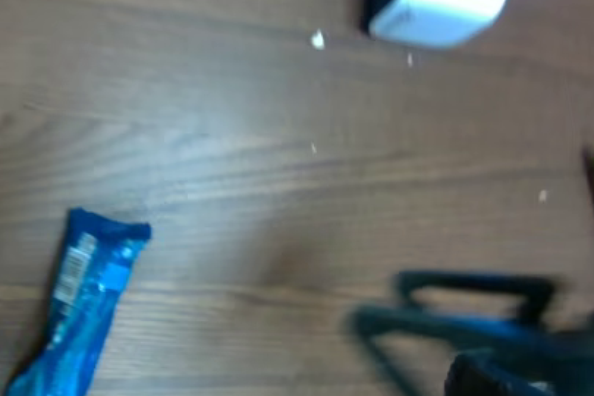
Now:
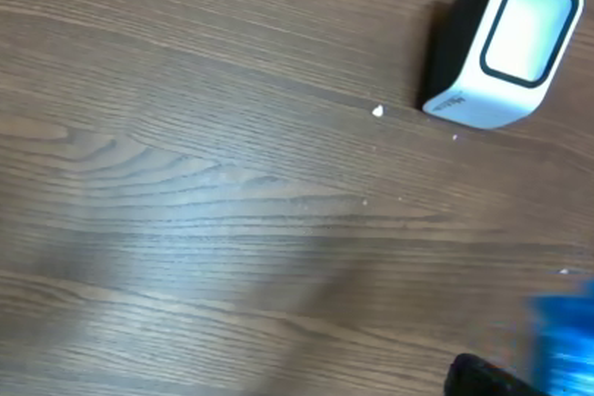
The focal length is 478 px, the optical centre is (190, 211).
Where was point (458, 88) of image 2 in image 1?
[406, 2]
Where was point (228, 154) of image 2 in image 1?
[146, 113]
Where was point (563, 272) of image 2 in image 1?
[542, 197]
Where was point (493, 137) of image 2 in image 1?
[452, 54]
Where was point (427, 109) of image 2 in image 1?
[374, 31]
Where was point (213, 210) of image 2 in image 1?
[137, 180]
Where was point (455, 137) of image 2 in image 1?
[409, 59]
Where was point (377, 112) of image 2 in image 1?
[317, 42]
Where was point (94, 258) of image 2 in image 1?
[4, 254]
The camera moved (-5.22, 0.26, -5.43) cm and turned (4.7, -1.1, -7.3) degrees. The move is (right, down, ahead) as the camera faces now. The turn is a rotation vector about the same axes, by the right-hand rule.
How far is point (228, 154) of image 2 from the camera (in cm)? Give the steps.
Same point in image 1: (146, 113)
Lens distortion: small
Without the rotation = (146, 113) rotated by (-4.7, 1.1, 7.3) degrees = (166, 149)
Parallax in x = 166 - 228 = -62 px
Pixels from centre = 166 - 190 = -24 px
Depth = (focal length × move right - pixels from centre × move ahead) / parallax = (478 × (-5.22) - (-24) × (-5.43)) / (-62) = (-2495.16 - 130.32) / (-62) = -2625.48 / (-62) = 42.3 cm
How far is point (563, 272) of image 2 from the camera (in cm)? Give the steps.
Same point in image 1: (542, 197)
Lens distortion: too large to triangulate
Depth by eye ≈ 49.8 cm
